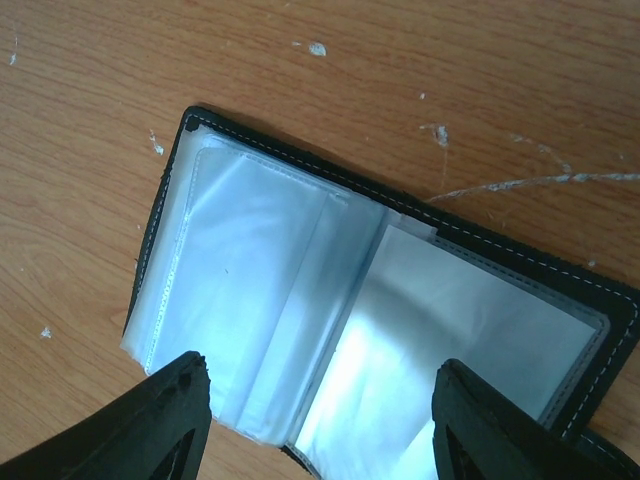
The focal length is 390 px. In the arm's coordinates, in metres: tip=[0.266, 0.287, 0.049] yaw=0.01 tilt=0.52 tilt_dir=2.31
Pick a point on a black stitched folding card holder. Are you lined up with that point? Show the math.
Black stitched folding card holder: at (325, 290)
Going straight down, the gripper lands at: (359, 333)
Error right in the image ~ -0.011 m
Error up in the image ~ 0.013 m
Image right, in the arm's axes = (cos(yaw), sin(yaw)) = (cos(0.01), sin(0.01)) = (1.000, 0.010)
Image up, in the arm's axes = (-sin(yaw), cos(yaw)) = (-0.010, 1.000)
Move = error right * image right + error up * image up = -0.011 * (1.000, 0.010) + 0.013 * (-0.010, 1.000) = (-0.011, 0.013) m
Target = tip + move = (0.266, 0.287) + (-0.011, 0.013) = (0.255, 0.300) m
Length of the move = sqrt((-0.011)**2 + 0.013**2) = 0.017 m
Lined up (within 0.02 m)? 0.017 < 0.02, so yes
